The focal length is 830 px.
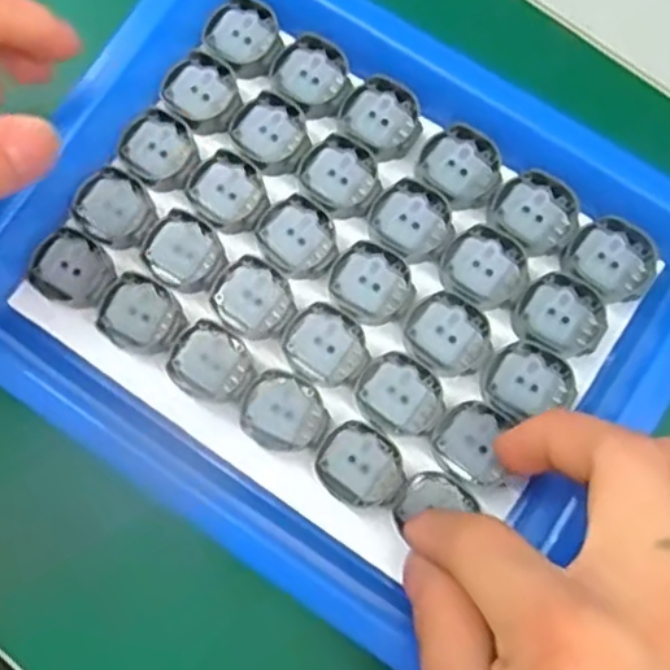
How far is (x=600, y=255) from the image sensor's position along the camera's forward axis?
281 mm

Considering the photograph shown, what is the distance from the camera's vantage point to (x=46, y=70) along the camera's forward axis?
26.1 centimetres

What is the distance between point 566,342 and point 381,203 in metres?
0.08

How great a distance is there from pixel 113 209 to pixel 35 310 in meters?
0.05

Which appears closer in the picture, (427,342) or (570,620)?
(570,620)

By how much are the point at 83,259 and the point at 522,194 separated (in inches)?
6.03

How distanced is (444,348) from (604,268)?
6.1cm

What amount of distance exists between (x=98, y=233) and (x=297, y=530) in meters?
0.12

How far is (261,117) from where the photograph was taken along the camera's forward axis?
0.955 ft

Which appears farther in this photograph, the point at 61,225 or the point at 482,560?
the point at 61,225

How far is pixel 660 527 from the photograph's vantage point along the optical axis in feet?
0.67

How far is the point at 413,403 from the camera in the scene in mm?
275

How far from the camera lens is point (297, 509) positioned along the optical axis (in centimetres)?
27.5

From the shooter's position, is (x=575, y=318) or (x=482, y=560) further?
(x=575, y=318)

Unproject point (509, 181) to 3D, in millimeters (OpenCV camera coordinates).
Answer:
(60, -53, 284)

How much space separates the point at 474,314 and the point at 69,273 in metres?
0.14

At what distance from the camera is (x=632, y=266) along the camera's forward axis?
280mm

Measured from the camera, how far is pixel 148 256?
0.28 m

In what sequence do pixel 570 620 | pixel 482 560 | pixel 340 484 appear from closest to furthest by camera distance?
pixel 570 620 → pixel 482 560 → pixel 340 484

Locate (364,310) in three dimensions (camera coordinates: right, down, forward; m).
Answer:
(0.010, -0.008, 0.281)

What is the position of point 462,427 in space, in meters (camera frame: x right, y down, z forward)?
(0.042, 0.030, 0.273)

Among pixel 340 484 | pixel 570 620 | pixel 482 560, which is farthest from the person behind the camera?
pixel 340 484

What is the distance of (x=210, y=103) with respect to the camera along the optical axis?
0.963 feet
